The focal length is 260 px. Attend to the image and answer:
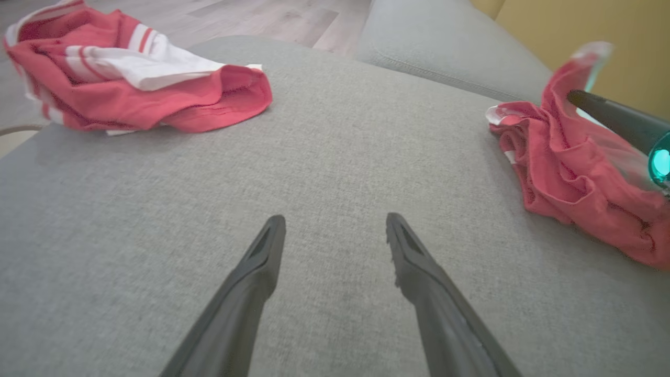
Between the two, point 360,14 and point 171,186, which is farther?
point 360,14

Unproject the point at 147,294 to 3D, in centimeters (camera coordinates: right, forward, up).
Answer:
(-9.3, 12.5, -4.8)

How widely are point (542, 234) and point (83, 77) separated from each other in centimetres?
35.2

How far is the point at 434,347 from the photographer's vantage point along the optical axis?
6.3 cm

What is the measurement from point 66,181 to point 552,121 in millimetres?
340

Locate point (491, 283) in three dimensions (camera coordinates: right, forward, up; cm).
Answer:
(9.7, 15.7, -5.2)

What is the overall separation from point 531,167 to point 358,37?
1.820 meters

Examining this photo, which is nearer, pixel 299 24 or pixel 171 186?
pixel 171 186

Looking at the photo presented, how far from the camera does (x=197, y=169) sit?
0.570 feet

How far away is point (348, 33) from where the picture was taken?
1.684 meters

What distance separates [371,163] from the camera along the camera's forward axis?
204 millimetres

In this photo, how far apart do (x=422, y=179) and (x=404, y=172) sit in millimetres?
15

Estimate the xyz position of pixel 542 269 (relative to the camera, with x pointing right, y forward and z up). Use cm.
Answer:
(14.0, 16.8, -4.7)

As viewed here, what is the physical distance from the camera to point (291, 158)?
0.634ft

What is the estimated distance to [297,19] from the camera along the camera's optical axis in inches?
65.80

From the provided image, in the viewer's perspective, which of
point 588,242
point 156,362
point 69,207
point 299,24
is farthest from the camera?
point 299,24

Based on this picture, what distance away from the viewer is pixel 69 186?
154 millimetres

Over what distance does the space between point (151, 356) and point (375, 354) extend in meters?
0.105

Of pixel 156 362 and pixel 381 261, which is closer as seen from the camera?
pixel 156 362

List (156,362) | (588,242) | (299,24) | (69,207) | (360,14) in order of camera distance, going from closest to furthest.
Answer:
(156,362) < (69,207) < (588,242) < (299,24) < (360,14)

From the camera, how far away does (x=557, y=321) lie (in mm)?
149

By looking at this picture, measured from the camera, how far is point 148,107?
6.80 inches

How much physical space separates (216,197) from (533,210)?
23.0 cm
